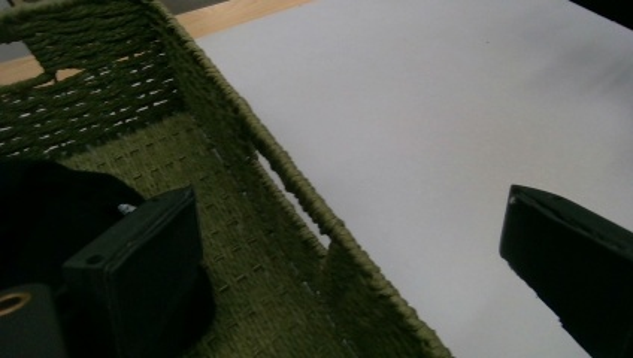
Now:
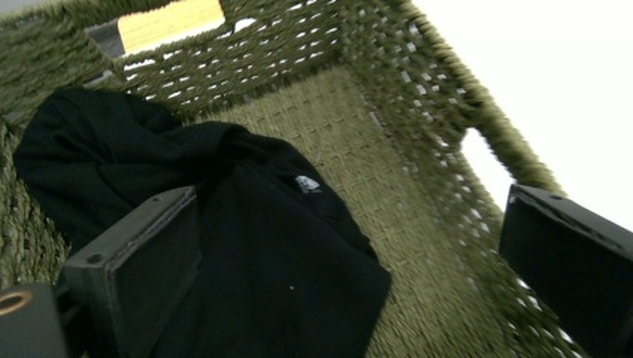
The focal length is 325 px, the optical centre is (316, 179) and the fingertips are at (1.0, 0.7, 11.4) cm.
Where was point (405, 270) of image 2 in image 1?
[241, 284]
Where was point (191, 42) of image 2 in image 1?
[6, 90]
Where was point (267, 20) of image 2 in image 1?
[94, 70]
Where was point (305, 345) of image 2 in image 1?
out of view
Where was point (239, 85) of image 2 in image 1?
[77, 134]
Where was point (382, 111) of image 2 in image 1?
[219, 144]
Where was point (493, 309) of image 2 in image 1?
[324, 304]
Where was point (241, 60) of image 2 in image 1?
[73, 108]
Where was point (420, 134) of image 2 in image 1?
[235, 155]
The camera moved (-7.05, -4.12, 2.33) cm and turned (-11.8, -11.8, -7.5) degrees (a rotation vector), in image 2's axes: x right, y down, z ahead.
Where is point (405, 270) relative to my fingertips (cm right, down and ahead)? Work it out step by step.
Match in image 1: (241, 284)
Lens distortion: small
Corrected for the turn = (241, 284) rotated by (11.8, 11.8, 7.5) degrees = (303, 206)
Shift in x = 303 - 405 = -102 px
Pixels from centre = 303 - 316 = -13 px
Depth = (focal length * move right - pixels from centre * move ahead) / shift = (325 * (-7.05) - (-13) * 2.33) / (-102) = (-2291.25 - (-30.29)) / (-102) = -2260.96 / (-102) = 22.2 cm
Right of the camera = (x - centre x) * depth / focal length = (405 - 316) * 22.2 / 325 = 6.1 cm
Down from the camera = (y - centre y) * depth / focal length = (270 - 179) * 22.2 / 325 = 6.2 cm
From the fingertips = (right, down, depth) - fingertips = (6.1, 6.2, 22.2) - (1.0, 0.7, 11.4) = (5.1, 5.5, 10.8) cm
Between the fingers? no
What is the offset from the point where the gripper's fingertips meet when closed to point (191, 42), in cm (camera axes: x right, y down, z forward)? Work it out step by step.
Match in image 1: (6, 90)
Lens distortion: small
Corrected for the turn = (6, 90) rotated by (11.8, 11.8, 7.5) degrees = (111, -1)
Shift in x = 111 - 191 = -80 px
Pixels from centre = 111 - 316 = -205 px
Depth = (focal length * move right - pixels from centre * move ahead) / shift = (325 * (-7.05) - (-205) * 2.33) / (-80) = (-2291.25 - (-477.65)) / (-80) = -1813.6 / (-80) = 22.7 cm
Right of the camera = (x - centre x) * depth / focal length = (191 - 316) * 22.7 / 325 = -8.7 cm
Down from the camera = (y - centre y) * depth / focal length = (42 - 179) * 22.7 / 325 = -9.6 cm
From the fingertips = (right, down, depth) - fingertips = (-8.7, -9.6, 22.7) - (1.0, 0.7, 11.4) = (-9.7, -10.3, 11.3) cm
Between the fingers? no
